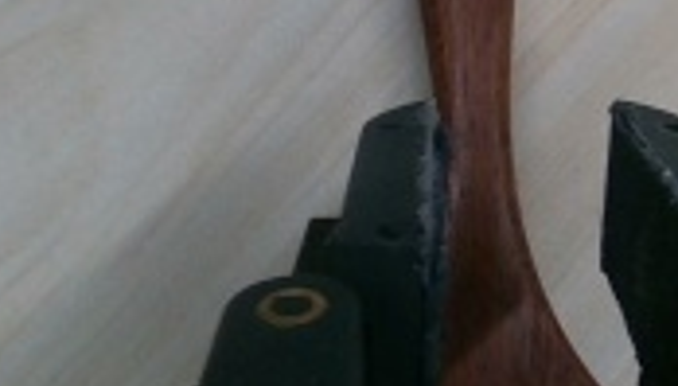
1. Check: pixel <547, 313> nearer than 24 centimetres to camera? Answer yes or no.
yes
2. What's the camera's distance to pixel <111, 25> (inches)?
5.9 inches
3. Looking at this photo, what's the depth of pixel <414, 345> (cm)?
7.9 centimetres
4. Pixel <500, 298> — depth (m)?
0.112 metres
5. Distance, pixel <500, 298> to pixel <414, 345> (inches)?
1.4 inches
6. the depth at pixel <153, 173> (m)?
0.147 metres
